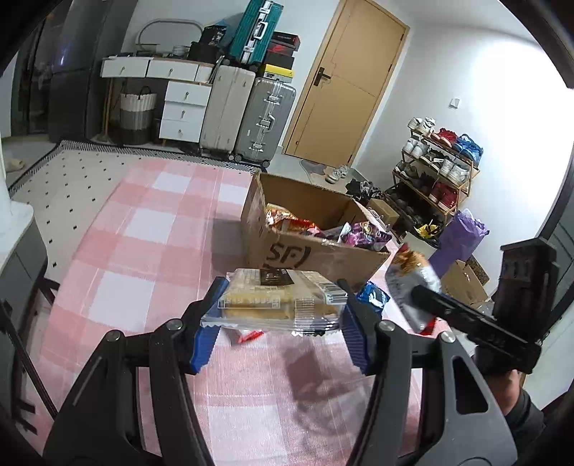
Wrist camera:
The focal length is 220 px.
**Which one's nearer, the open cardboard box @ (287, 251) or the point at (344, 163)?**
The open cardboard box @ (287, 251).

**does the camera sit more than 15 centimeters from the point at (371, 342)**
No.

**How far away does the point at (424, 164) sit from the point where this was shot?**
~183.5 centimeters.

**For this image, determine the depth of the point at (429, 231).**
~145.1 centimeters.

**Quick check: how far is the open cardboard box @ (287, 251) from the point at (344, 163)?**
~365.6 centimeters.

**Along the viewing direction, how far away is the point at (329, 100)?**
~285.3 centimeters.

